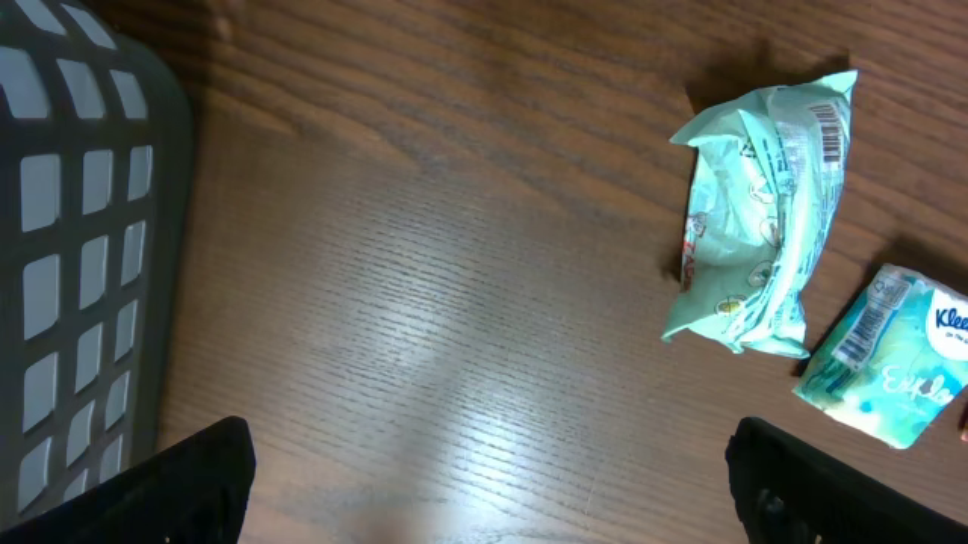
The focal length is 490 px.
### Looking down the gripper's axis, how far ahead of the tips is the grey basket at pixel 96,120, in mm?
94 millimetres.

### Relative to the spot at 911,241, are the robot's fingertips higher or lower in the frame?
Lower.

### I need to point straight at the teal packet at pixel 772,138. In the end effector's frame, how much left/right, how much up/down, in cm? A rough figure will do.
11 centimetres to the right, then 4 centimetres up.

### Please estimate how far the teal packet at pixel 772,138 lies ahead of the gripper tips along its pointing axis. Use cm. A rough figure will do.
12 centimetres.

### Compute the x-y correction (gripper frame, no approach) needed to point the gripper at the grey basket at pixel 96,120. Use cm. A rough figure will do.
13 centimetres to the left, then 5 centimetres up.

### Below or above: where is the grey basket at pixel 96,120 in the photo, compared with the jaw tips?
Above.

